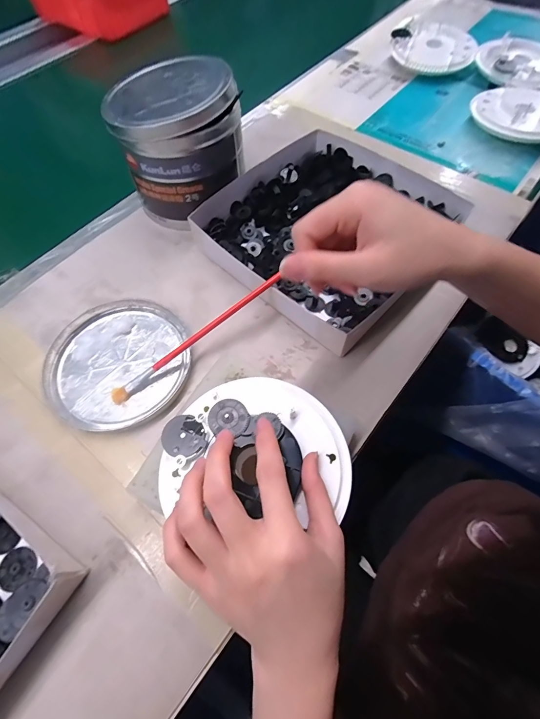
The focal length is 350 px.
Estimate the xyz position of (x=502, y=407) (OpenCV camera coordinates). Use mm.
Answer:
(303, 62, 449)

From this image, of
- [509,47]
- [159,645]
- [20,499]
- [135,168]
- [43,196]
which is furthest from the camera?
[43,196]

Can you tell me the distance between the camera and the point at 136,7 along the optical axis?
2.048 feet

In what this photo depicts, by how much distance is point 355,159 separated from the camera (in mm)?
397

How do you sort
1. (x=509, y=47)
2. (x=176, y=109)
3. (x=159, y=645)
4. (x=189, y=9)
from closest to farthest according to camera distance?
1. (x=159, y=645)
2. (x=176, y=109)
3. (x=509, y=47)
4. (x=189, y=9)

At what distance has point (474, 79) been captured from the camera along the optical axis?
1.645ft

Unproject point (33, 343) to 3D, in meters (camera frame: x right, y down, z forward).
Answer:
(-0.223, -0.015, 0.326)

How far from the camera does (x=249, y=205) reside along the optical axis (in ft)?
1.253

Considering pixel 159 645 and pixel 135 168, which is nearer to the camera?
pixel 159 645

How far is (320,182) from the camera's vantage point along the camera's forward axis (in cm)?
39.4

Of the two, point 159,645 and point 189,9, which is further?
point 189,9

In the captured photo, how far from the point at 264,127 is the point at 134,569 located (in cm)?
53.7

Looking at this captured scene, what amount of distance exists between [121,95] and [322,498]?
401 mm

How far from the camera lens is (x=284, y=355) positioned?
1.031 ft

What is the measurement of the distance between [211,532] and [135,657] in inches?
5.15

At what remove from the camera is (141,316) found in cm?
33.9

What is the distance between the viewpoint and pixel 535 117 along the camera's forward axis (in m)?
0.418

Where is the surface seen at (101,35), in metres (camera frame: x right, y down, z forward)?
(-0.303, -0.583, 0.620)

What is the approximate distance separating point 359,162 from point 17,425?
1.433 feet

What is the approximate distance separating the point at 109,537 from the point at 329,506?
0.538 ft

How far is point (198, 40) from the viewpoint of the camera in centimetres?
178.0

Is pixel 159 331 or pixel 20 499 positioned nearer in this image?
pixel 20 499

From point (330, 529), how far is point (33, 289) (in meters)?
0.359
